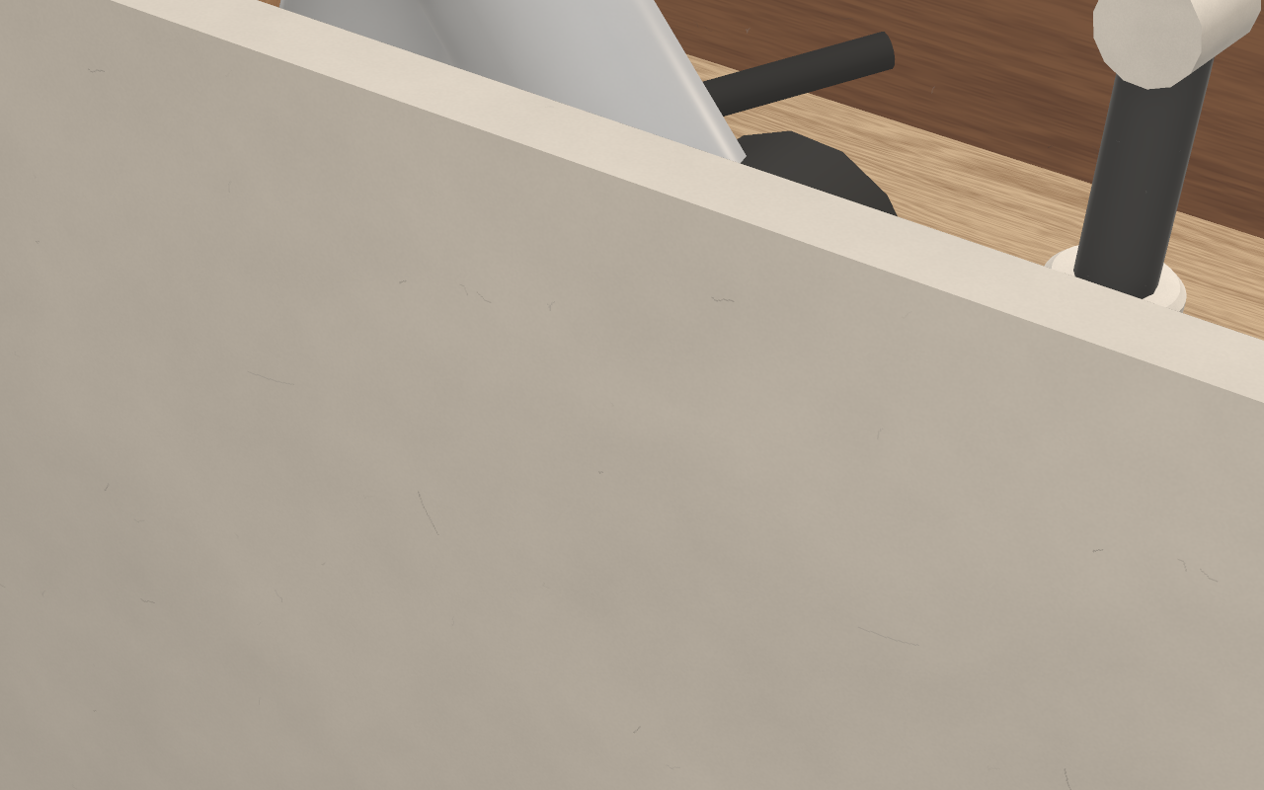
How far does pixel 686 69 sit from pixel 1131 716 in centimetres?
22.5

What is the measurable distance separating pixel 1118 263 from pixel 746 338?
2.168ft

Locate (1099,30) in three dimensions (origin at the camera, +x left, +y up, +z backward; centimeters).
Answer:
(-21.9, 17.1, -100.6)

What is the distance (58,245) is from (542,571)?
152 millimetres

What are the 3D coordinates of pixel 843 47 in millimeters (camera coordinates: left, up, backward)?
(-119, 195, -1208)

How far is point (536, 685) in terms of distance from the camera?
0.539 meters

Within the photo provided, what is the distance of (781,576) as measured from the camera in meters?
0.477

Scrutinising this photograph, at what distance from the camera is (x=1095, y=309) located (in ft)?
1.361

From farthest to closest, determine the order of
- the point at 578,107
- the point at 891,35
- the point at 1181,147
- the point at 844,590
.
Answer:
the point at 891,35 → the point at 1181,147 → the point at 578,107 → the point at 844,590

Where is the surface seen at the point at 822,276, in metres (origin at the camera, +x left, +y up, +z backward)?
(-0.038, 0.024, -0.430)

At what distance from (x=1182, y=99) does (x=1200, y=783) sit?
24.66 inches

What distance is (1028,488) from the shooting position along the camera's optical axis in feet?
1.412

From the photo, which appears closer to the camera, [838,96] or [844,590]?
[844,590]

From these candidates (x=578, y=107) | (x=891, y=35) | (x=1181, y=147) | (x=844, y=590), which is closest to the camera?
(x=844, y=590)

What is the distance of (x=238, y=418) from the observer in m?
0.546

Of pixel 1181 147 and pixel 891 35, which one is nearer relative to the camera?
pixel 1181 147

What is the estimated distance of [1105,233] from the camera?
3.495 ft

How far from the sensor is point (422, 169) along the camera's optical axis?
47.1 centimetres

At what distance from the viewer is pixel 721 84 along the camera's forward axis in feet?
3.921

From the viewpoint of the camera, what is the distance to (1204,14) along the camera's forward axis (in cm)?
97.4

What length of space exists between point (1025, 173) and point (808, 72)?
0.483 feet

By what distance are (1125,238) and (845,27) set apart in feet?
1.979
